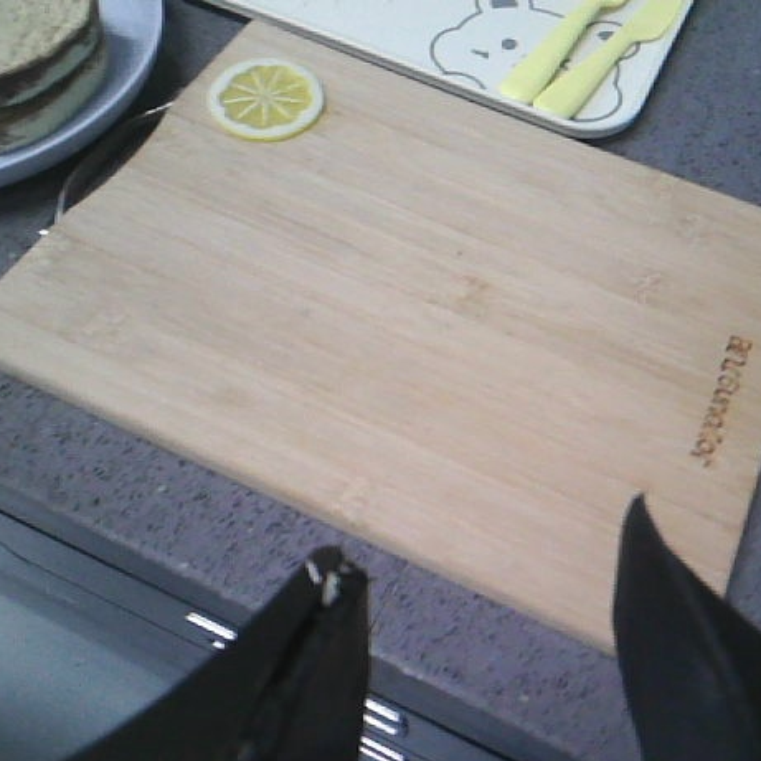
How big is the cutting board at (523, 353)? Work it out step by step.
Physical span: about 31.9 cm
Edges: (123, 169), (760, 462)
Apparent span = sqrt((760 - 123)^2 + (462 - 169)^2) = 701 px
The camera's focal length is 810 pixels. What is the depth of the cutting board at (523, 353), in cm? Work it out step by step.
Distance = focal length * physical span / apparent span = 810 * 31.9 / 701 = 36.9 cm
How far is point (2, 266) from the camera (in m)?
0.378
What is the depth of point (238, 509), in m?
0.326
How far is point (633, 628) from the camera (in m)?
0.103
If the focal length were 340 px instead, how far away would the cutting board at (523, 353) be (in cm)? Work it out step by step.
Distance = focal length * physical span / apparent span = 340 * 31.9 / 701 = 15.5 cm
